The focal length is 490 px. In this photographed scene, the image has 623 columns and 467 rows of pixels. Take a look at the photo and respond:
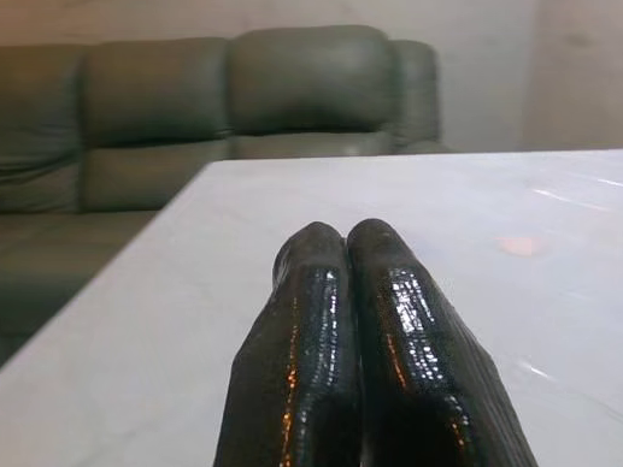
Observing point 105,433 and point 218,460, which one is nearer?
point 218,460

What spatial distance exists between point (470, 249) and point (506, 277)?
5.8 centimetres

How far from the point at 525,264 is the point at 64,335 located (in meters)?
0.368

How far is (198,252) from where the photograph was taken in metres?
0.465

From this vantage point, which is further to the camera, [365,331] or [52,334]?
[52,334]

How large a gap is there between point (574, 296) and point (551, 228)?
14.0 centimetres

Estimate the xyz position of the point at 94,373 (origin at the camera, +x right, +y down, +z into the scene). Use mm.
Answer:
(-133, 86, 296)

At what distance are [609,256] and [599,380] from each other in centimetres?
18.8

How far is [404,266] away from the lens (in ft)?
0.248

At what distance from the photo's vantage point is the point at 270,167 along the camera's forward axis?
83.3 cm

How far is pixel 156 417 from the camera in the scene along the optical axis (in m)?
0.259

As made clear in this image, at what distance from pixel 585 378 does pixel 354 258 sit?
0.261 meters

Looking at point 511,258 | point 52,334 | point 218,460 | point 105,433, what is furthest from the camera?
point 511,258

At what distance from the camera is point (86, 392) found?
0.915 feet

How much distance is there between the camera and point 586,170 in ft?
2.613

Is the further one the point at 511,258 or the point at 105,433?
the point at 511,258

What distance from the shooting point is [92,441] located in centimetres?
24.5

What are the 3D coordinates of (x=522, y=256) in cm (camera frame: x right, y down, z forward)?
(18.5, 2.1, 43.4)

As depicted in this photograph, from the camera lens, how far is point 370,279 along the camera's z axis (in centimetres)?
7.5

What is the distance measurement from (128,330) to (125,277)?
3.62 inches

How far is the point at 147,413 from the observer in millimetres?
262

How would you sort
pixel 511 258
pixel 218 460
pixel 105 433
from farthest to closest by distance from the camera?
pixel 511 258, pixel 105 433, pixel 218 460

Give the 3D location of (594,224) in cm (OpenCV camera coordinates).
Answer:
(28.7, -0.9, 49.9)
